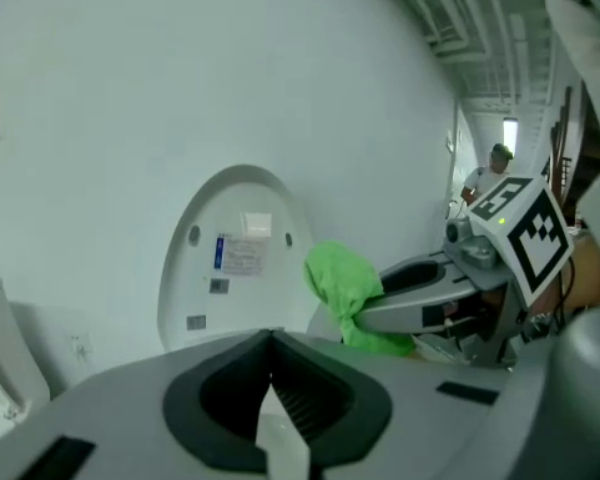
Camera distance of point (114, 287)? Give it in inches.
14.0 in.
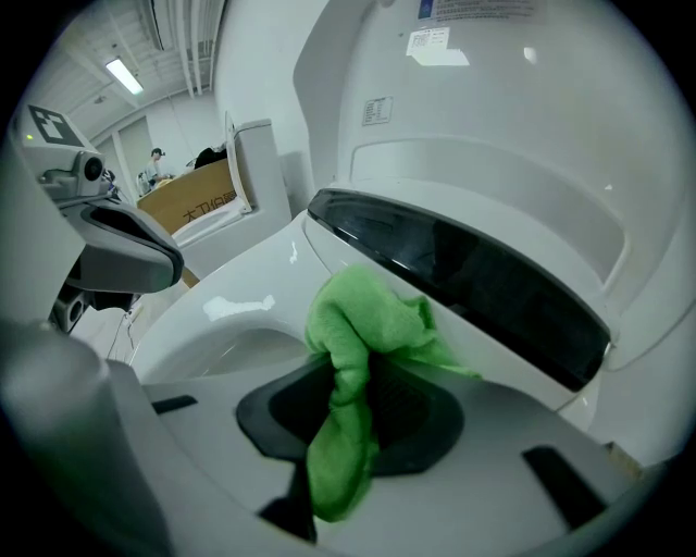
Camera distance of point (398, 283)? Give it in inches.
4.2 in.
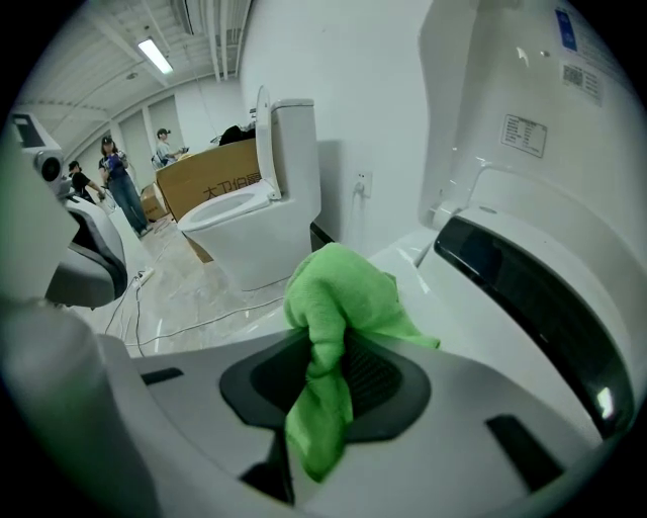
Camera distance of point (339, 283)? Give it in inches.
4.1 in.
